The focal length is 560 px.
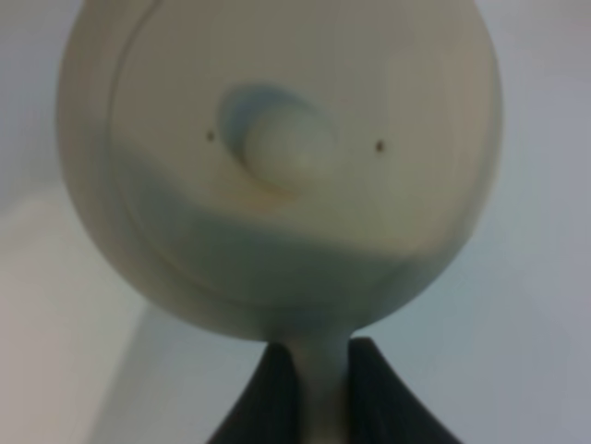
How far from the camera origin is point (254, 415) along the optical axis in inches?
3.43

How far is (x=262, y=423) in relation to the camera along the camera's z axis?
0.279ft

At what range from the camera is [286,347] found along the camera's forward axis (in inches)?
4.39

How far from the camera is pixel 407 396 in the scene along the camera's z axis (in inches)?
3.52
